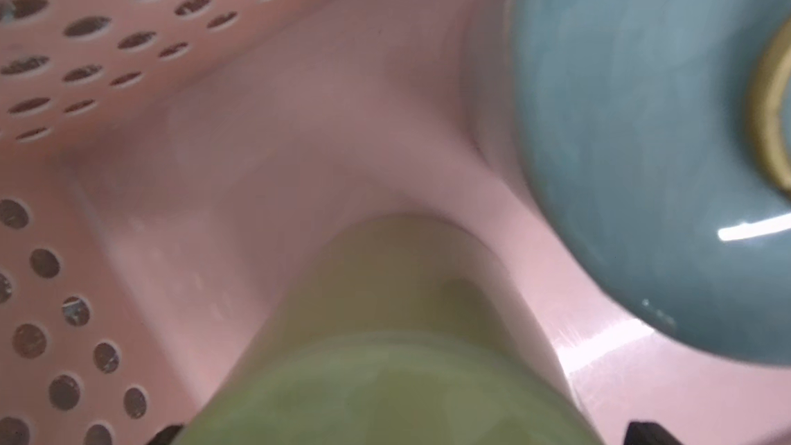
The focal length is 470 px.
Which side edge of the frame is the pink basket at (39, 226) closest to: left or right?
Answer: left
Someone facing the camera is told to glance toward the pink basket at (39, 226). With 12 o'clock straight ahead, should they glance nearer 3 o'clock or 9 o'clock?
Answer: 3 o'clock
